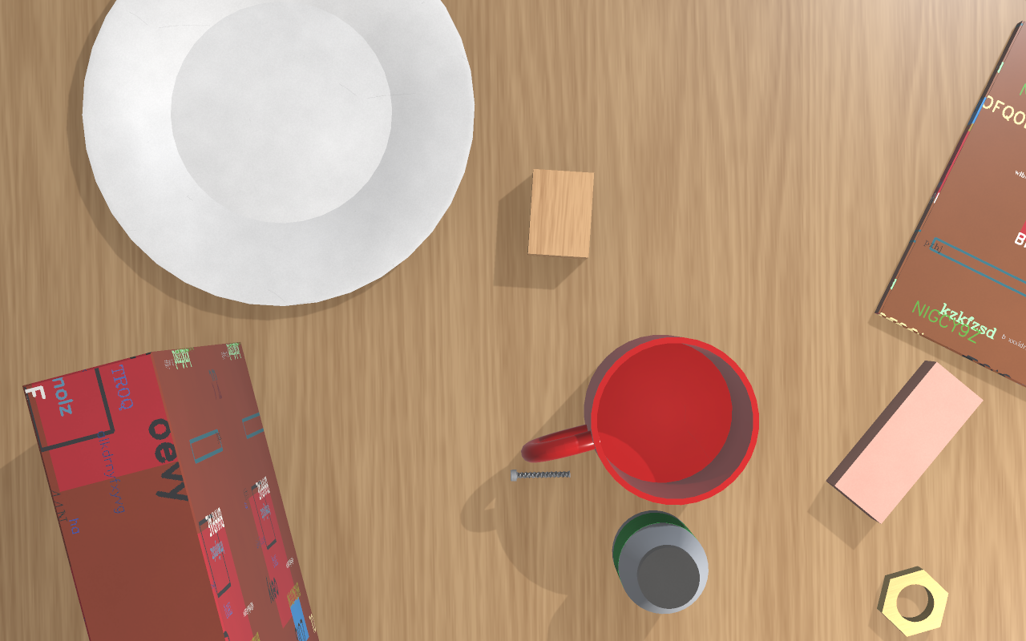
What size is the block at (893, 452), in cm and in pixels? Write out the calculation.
True span ≈ 8.5 cm
Edges: (853, 502), (955, 378)
Span in pixels = √((955 − 853)² + (502 − 378)²) = 161 px
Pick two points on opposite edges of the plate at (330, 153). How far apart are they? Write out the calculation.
True span ≈ 20.4 cm
Edges: (87, 153), (469, 153)
Span in pixels = 469 − 87 = 382 px
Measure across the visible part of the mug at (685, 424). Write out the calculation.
True span ≈ 9.0 cm
Edges: (586, 392), (754, 447)
Span in pixels = √((754 − 586)² + (447 − 392)²) = 177 px
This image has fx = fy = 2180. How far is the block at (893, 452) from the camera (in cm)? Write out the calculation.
Depth = focal length × true span ÷ span in pixels = 2180 × 8.5 ÷ 161 = 115.1 cm
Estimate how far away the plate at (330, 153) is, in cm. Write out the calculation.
Depth = focal length × true span ÷ span in pixels = 2180 × 20.4 ÷ 382 = 116.4 cm
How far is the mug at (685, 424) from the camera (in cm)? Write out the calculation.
Depth = focal length × true span ÷ span in pixels = 2180 × 9.0 ÷ 177 = 110.8 cm
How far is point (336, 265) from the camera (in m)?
1.17
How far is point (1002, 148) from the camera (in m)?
1.17
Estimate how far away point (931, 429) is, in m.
1.15
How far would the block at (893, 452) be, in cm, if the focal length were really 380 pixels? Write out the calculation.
Depth = focal length × true span ÷ span in pixels = 380 × 8.5 ÷ 161 = 20.1 cm
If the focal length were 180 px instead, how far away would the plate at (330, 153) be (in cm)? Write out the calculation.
Depth = focal length × true span ÷ span in pixels = 180 × 20.4 ÷ 382 = 9.6 cm
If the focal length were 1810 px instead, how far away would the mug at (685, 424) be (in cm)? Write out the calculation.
Depth = focal length × true span ÷ span in pixels = 1810 × 9.0 ÷ 177 = 92.0 cm
